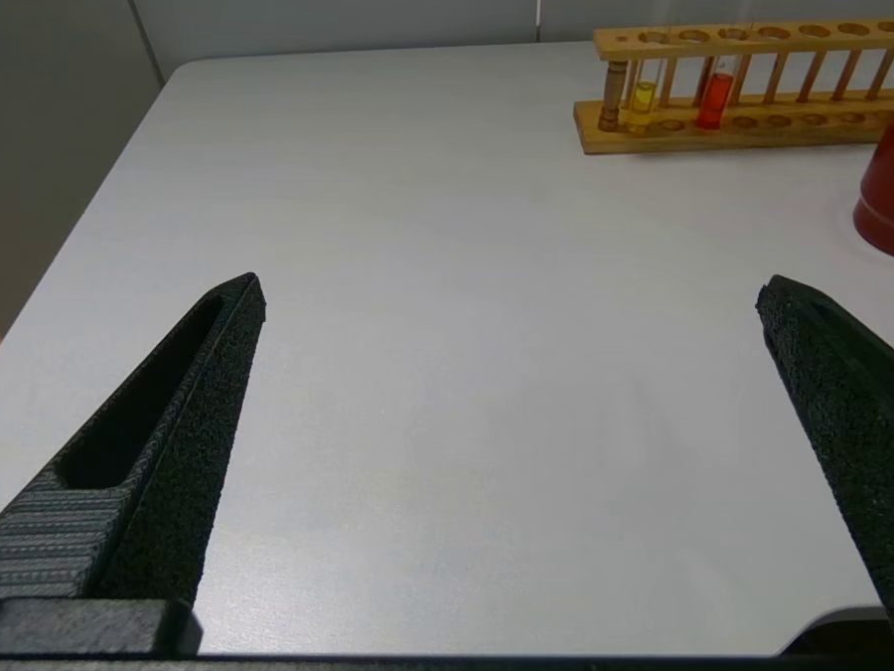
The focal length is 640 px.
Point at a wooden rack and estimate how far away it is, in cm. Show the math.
Position in the image: (843, 114)
Edge pixels: (776, 23), (781, 145)
Size in the image = sqrt((781 - 776)^2 + (145 - 23)^2) = 122 px
True size: about 9.1 cm
Distance = focal length * true size / size in the image = 640 * 9.1 / 122 = 47.7 cm
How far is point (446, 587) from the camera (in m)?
0.28
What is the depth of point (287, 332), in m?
0.39
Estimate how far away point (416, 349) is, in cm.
37.8
